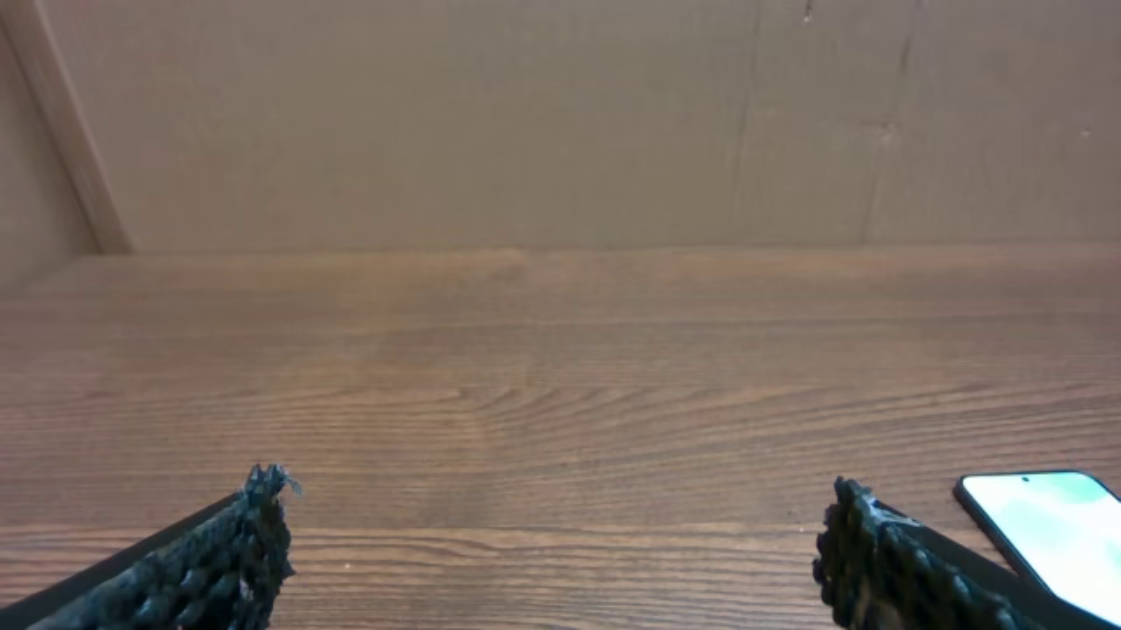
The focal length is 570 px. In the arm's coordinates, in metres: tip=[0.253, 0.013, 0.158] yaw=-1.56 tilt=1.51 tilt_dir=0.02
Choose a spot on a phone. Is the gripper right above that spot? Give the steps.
Phone: at (1044, 513)
Spot straight below the gripper: below the image
Error right in the image ≈ 0.249 m
Error up in the image ≈ 0.138 m
Image right, in the arm's axes = (cos(yaw), sin(yaw)) = (cos(-1.56), sin(-1.56)) = (0.011, -1.000)
Image up, in the arm's axes = (-sin(yaw), cos(yaw)) = (1.000, 0.011)
Move = error right × image right + error up × image up = 0.249 × (0.011, -1.000) + 0.138 × (1.000, 0.011) = (0.141, -0.247) m
New position = tip + move = (0.253, 0.013) + (0.141, -0.247) = (0.394, -0.234) m
Length of the move = √(0.141² + (-0.247)²) = 0.284 m
Lined up (within 0.02 m)? 0.284 ≥ 0.02, so no
